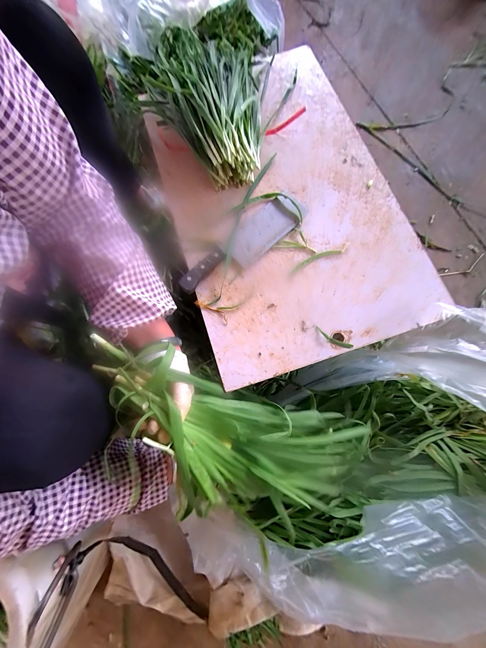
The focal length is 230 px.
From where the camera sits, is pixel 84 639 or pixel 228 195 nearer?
pixel 228 195

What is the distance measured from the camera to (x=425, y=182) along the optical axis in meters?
0.795

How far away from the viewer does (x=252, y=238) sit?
417mm

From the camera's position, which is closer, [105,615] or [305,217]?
[305,217]

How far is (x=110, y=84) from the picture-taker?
0.746 m

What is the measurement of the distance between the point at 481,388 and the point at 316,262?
1.041 ft

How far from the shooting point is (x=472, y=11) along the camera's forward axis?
2.874 feet

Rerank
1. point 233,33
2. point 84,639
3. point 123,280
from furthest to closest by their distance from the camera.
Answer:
point 233,33
point 84,639
point 123,280

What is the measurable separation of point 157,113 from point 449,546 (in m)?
0.883

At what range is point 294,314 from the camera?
39.1 cm

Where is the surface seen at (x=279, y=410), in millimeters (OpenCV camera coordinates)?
(54, 130, 345)

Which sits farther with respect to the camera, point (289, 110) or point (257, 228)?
point (289, 110)

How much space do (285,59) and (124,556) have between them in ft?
3.784

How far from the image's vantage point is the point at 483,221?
2.496 feet

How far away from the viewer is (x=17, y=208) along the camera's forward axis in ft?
0.781

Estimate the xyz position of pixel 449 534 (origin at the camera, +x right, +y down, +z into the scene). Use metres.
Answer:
(0.275, 0.280, 0.306)

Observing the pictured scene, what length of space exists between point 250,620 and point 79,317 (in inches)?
28.41

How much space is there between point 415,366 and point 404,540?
249 mm

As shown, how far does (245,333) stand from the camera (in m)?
0.386

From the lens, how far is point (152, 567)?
0.553 meters

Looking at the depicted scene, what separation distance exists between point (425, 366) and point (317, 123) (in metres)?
0.516

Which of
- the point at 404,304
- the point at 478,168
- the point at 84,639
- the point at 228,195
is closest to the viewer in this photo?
the point at 404,304

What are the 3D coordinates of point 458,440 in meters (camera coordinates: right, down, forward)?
(0.406, 0.221, 0.434)
